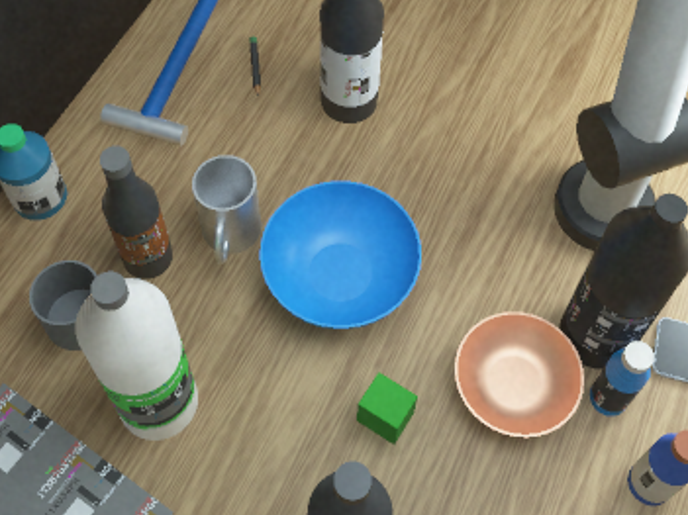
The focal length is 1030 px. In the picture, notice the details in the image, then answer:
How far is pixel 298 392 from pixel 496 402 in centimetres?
22.2

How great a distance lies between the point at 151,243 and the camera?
1171 mm

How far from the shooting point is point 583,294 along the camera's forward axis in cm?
110.3

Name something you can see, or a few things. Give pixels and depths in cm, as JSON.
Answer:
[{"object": "hammer", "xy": [171, 73], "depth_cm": 134.2}, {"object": "bowl", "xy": [520, 374], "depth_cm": 119.3}, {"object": "bottle", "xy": [28, 173], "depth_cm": 118.3}]

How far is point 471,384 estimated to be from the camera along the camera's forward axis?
1.178 m

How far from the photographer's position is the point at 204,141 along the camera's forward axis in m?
1.326

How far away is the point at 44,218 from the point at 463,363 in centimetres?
53.8

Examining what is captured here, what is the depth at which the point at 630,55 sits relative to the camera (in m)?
1.008

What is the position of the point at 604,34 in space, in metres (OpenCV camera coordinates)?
(0.366, -0.312, 1.410)

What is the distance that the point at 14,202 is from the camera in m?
1.241

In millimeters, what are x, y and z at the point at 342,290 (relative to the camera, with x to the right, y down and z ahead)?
(-2, 38, 1234)

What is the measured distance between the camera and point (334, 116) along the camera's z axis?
133.5cm

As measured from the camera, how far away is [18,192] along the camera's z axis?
47.67 inches
